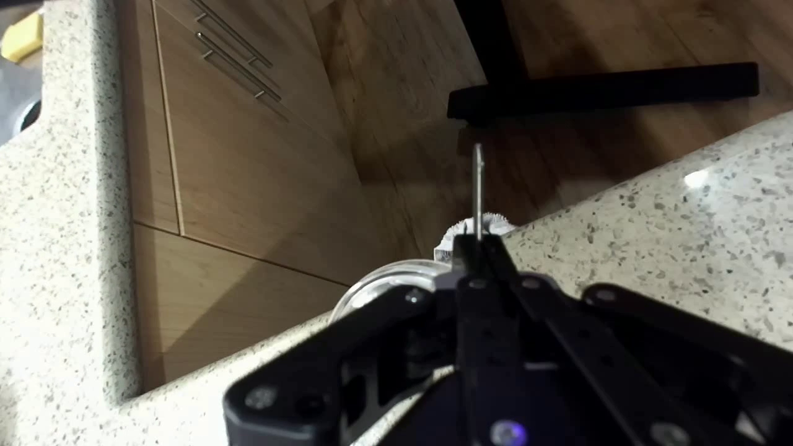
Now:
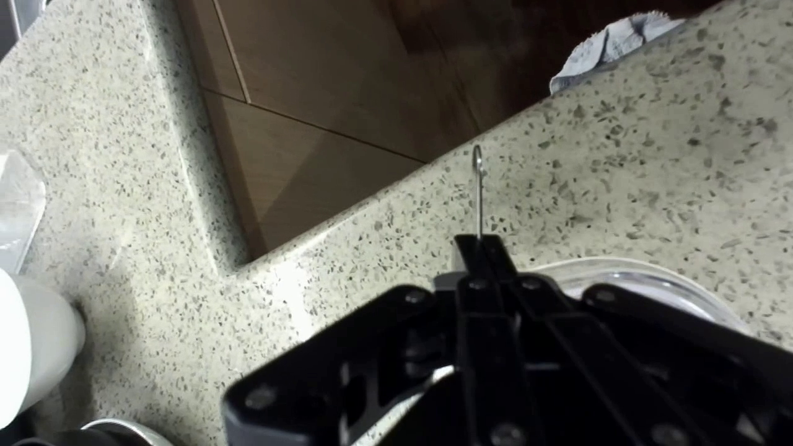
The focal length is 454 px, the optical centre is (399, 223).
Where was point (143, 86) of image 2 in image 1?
[77, 220]
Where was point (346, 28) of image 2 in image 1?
[300, 165]
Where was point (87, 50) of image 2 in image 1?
[37, 181]
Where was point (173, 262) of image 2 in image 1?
[63, 390]
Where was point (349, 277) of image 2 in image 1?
hidden
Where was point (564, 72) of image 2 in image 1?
[441, 245]
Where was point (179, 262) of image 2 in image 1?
[68, 391]
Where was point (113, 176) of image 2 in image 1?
[29, 298]
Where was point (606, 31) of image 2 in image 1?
[464, 223]
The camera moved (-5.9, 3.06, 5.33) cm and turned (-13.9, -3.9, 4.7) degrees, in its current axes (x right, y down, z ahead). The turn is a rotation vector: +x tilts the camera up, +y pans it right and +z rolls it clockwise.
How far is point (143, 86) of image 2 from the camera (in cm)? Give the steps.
In image 1: (77, 220)
Lens distortion: small
With the camera's turn undone = (77, 220) rotated by (13.9, 3.9, -4.7) degrees = (111, 135)
Shift in y = 135 − 86 = 49 px
Pixels from centre = 135 − 223 = -88 px
Depth = (focal length × move down − pixels from centre × move ahead) / shift = (454 × 3.06 − (-88) × 5.33) / 49 = (1389.24 − (-469.04)) / 49 = 1858.28 / 49 = 37.9 cm
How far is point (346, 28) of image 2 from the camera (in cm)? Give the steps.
In image 1: (300, 165)
Lens distortion: small
With the camera's turn undone = (300, 165) rotated by (13.9, 3.9, -4.7) degrees = (318, 56)
Shift in x = 318 − 346 = -28 px
Pixels from centre = 318 − 399 = -81 px
Depth = (focal length × move right − pixels from centre × move ahead) / shift = (454 × (-5.9) − (-81) × 5.33) / (-28) = (-2678.6 − (-431.73)) / (-28) = -2246.87 / (-28) = 80.2 cm
